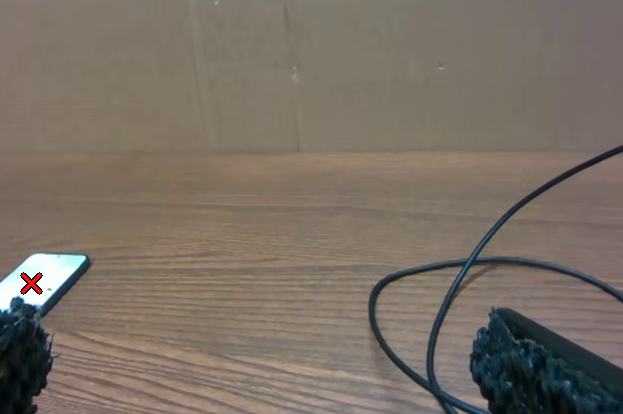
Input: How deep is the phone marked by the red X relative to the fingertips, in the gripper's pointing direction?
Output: about 266mm
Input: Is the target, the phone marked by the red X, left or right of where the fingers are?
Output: left
